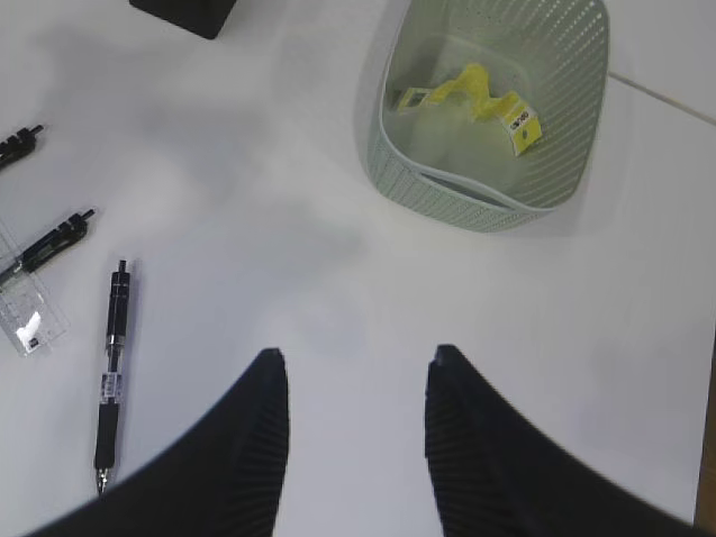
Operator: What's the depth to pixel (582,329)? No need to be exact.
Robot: 17 in.
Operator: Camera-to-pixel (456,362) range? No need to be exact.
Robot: 4 in.
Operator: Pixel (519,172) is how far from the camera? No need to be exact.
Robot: 18 in.
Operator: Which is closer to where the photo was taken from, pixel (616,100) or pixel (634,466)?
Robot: Pixel (634,466).
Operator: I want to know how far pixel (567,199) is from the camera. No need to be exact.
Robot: 14 in.
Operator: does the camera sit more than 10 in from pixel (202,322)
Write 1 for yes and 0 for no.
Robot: 1
